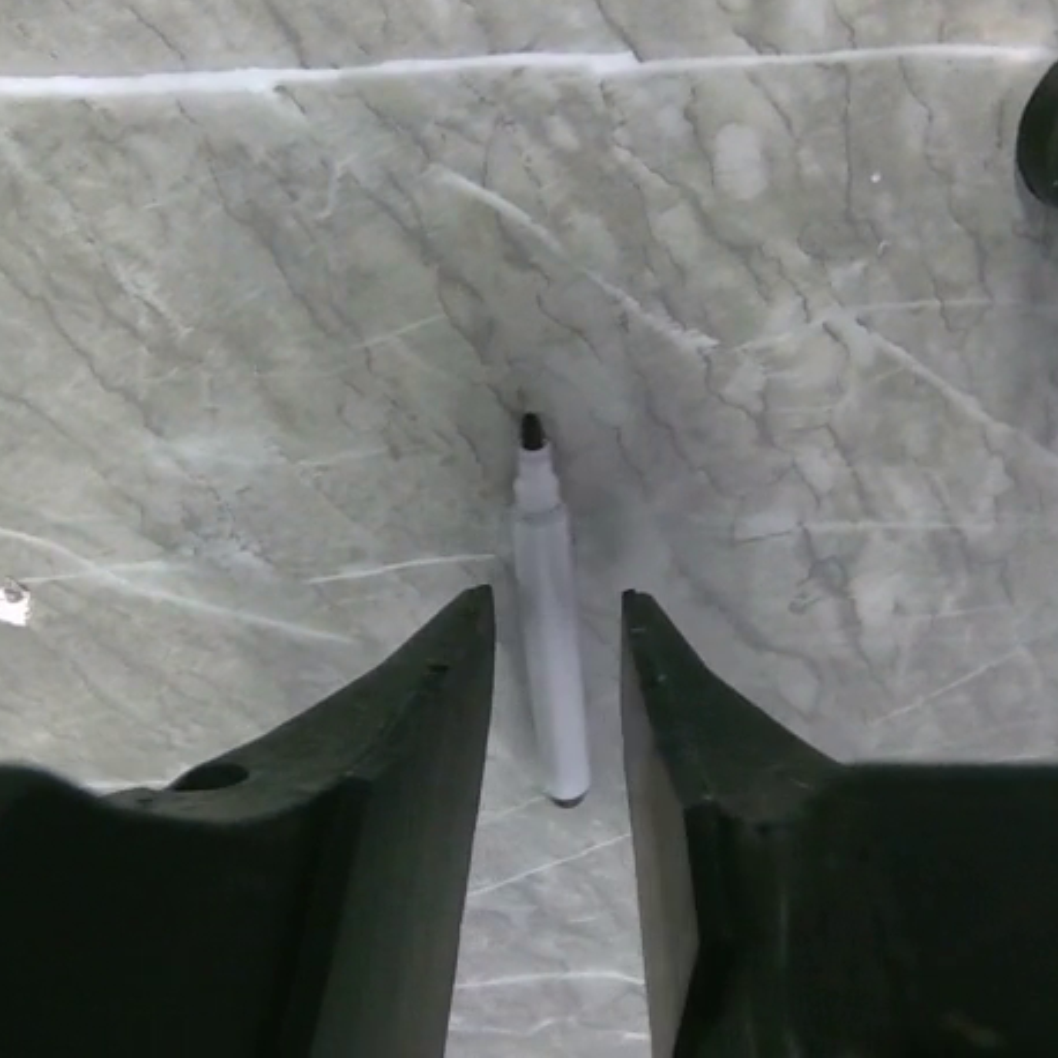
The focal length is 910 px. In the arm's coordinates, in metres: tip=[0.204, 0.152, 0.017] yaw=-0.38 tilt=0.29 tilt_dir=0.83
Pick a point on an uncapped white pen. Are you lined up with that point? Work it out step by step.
Uncapped white pen: pixel (541, 574)
Spot straight below the gripper: (550, 588)
Error right in the picture ≈ -0.001 m
Error up in the picture ≈ 0.003 m
Picture right, in the arm's axes = (cos(yaw), sin(yaw)) = (cos(-0.38), sin(-0.38)) = (0.929, -0.371)
Picture up, in the arm's axes = (-sin(yaw), cos(yaw)) = (0.371, 0.929)
Move = error right × picture right + error up × picture up = -0.001 × (0.929, -0.371) + 0.003 × (0.371, 0.929) = (0.000, 0.003) m
Goal = tip + move = (0.204, 0.152) + (0.000, 0.003) = (0.204, 0.155) m
Length of the move = √(0.000² + 0.003²) = 0.003 m
Lined up (within 0.02 m)? 0.003 < 0.02, so yes
